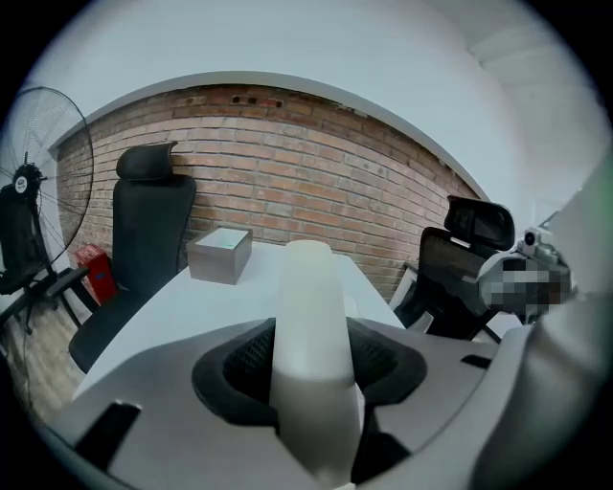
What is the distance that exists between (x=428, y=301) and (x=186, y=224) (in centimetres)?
114.8

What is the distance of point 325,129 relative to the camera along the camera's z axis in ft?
1.779

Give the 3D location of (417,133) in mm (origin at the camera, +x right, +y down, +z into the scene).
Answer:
(519, -533, 487)

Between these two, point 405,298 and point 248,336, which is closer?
point 248,336

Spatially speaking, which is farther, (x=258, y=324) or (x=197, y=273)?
(x=197, y=273)

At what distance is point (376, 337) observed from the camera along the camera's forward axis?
74 mm

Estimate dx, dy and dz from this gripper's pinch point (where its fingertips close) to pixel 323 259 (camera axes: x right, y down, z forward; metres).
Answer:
(0.006, -0.040, 0.023)

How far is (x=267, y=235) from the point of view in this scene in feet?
2.213

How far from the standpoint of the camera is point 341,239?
733 mm

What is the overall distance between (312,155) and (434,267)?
0.776 metres

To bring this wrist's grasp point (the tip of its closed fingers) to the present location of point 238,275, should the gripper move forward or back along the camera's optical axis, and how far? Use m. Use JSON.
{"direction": "forward", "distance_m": 0.262}

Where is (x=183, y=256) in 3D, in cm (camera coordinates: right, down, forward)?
(-67.8, 5.9, 64.4)

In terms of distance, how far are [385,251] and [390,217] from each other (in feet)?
0.654

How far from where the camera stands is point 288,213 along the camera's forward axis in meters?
0.654

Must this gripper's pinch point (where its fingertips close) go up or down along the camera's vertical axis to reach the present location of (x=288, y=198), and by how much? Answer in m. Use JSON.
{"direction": "up", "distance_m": 0.264}

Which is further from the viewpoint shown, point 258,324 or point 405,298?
point 405,298

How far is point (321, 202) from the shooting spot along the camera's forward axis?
0.655 m

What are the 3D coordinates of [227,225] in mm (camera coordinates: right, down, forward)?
(-381, -94, 630)

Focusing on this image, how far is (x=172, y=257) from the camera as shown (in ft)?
1.508

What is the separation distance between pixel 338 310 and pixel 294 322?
34mm

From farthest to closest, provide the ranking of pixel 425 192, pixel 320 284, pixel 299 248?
pixel 425 192 → pixel 299 248 → pixel 320 284

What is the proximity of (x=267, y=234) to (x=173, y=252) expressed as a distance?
0.416m

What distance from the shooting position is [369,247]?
77.0cm

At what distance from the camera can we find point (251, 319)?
0.265 m

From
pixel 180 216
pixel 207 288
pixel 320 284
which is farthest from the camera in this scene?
pixel 180 216

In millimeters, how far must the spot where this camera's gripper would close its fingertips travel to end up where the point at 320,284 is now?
22

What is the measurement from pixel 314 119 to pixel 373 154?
32.1 centimetres
